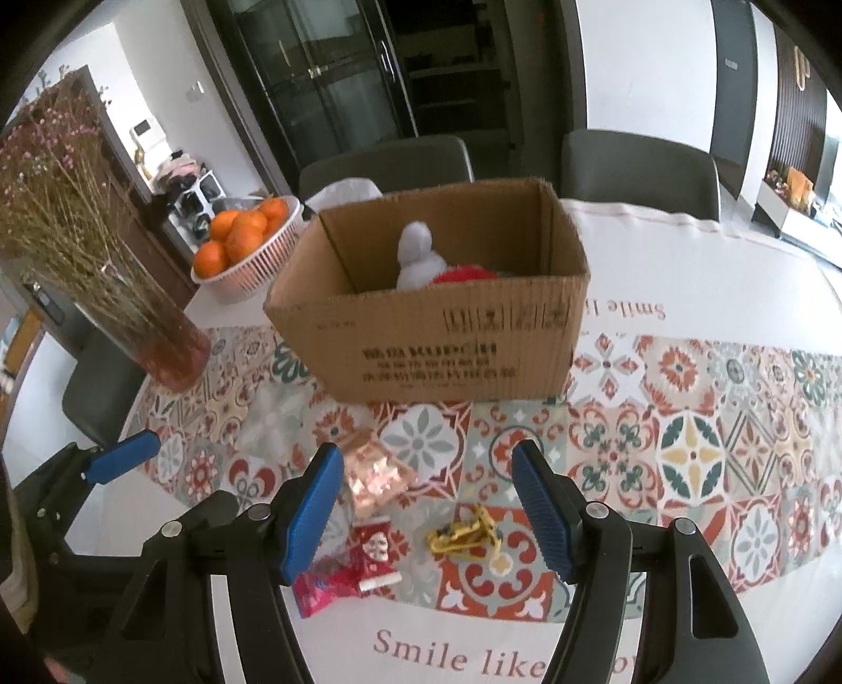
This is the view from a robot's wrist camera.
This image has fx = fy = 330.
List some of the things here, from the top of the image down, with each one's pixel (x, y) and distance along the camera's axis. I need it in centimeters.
1. dark gray chair: [423, 162]; 51.2 cm
2. dark gray chair: [597, 166]; 45.7 cm
3. orange fruit: [277, 209]; 55.2 cm
4. orange fruit: [254, 219]; 47.8 cm
5. orange fruit: [220, 227]; 52.3 cm
6. orange fruit: [244, 239]; 43.8 cm
7. orange fruit: [211, 259]; 44.3 cm
8. white and red plush toy: [421, 267]; 31.5 cm
9. white plastic basket: [240, 281]; 48.1 cm
10. brown cardboard box: [335, 303]; 20.8 cm
11. pink candy wrapper: [374, 476]; 26.8 cm
12. yellow plastic toy: [457, 539]; 24.2 cm
13. red snack packet: [369, 554]; 22.9 cm
14. pink candy wrapper: [366, 567]; 21.9 cm
15. red snack packet: [329, 580]; 21.7 cm

